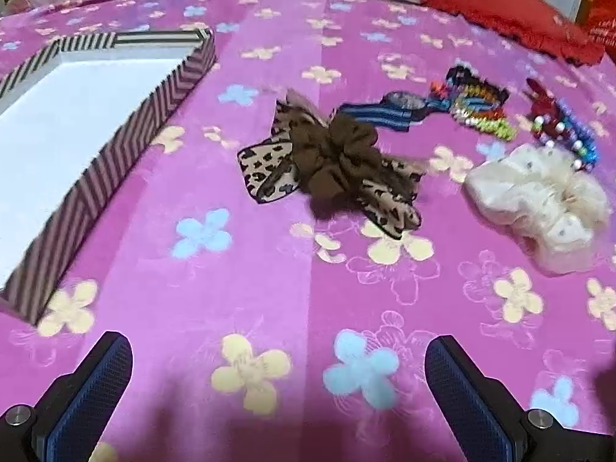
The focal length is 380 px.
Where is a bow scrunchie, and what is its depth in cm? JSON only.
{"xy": [331, 158], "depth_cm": 21.8}
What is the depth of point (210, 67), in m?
0.36
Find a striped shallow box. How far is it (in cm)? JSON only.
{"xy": [36, 277], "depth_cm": 17.3}
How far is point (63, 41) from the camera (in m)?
0.38
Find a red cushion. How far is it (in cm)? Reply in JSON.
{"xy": [491, 1], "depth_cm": 56.9}
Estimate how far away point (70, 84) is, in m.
0.35
